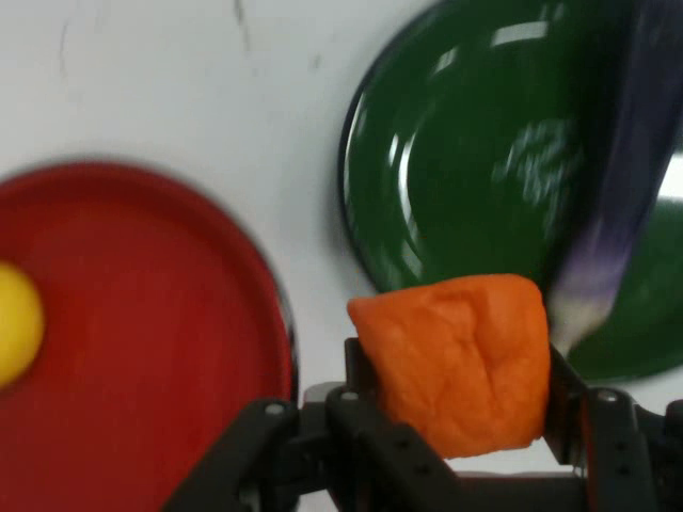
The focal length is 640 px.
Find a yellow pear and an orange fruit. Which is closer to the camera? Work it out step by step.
Yellow pear: at (16, 325), depth ≈ 34.1 cm
Orange fruit: at (458, 364), depth ≈ 15.2 cm
Comparison: 15.2 < 34.1
Closer: orange fruit
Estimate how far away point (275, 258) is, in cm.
35.8
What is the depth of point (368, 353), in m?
0.16
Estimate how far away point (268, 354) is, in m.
0.34
